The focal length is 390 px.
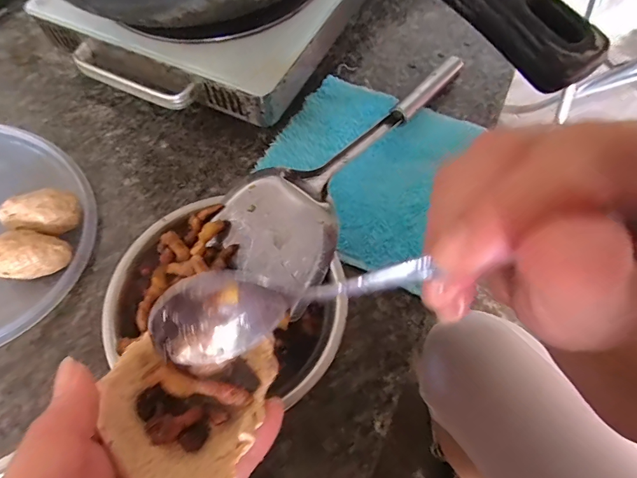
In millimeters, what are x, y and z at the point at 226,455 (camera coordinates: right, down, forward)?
(-37, 86, 151)

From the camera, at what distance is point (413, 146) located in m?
0.35

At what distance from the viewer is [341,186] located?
1.055ft

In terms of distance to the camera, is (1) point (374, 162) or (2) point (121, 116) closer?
(1) point (374, 162)

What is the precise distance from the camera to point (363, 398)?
25.8 centimetres

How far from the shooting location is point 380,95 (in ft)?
1.24

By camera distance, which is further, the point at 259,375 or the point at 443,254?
the point at 259,375

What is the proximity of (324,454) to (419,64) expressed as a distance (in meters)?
0.36

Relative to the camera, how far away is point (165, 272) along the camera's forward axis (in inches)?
9.96

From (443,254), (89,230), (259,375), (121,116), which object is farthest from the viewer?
(121,116)

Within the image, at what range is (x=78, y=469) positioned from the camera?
119mm

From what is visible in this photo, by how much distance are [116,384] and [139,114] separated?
0.30 metres

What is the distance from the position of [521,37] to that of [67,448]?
0.23 metres

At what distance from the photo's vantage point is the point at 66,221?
294mm

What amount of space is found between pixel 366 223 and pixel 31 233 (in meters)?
0.26

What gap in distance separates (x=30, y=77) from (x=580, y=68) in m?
0.49

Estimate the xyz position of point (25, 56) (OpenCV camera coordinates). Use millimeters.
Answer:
(-331, -206, 412)

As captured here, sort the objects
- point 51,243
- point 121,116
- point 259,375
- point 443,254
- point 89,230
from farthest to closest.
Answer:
point 121,116, point 89,230, point 51,243, point 259,375, point 443,254

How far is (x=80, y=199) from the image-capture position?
0.31 m

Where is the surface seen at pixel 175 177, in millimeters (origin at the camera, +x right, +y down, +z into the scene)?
(-129, -56, 339)

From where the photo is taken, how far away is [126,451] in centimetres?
14.9

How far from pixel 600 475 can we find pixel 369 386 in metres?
0.28

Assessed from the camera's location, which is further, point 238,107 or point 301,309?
point 238,107
